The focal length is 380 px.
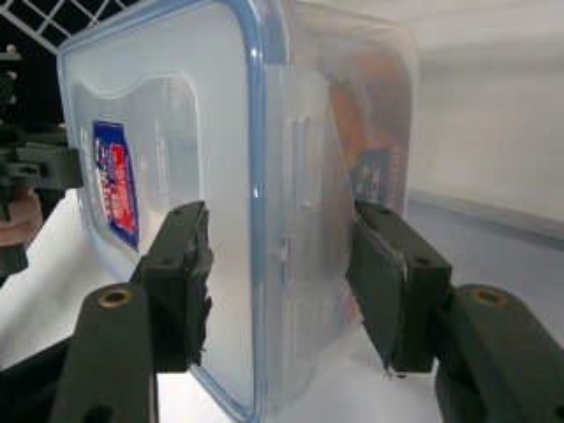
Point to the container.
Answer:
(244,177)

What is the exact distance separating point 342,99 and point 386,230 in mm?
32

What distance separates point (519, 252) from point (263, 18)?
0.433 ft

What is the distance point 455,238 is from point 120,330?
0.484 ft

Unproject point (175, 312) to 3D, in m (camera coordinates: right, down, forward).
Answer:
(-0.020, 0.019, 0.069)

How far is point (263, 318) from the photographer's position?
0.276ft

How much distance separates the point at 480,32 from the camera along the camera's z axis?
18.9 centimetres

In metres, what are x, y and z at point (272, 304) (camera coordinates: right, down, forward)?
(-0.002, 0.020, 0.084)

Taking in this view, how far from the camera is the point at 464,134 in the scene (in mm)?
172

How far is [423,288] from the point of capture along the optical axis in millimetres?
74

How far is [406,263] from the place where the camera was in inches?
2.93

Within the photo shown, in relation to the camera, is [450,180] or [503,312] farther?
[450,180]

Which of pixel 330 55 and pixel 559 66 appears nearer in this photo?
pixel 330 55

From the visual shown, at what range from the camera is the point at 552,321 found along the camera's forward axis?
137mm

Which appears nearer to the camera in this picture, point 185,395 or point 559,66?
point 559,66

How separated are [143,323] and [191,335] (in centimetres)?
1.6

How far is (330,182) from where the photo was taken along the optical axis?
3.49 inches

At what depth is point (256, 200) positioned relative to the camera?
77mm
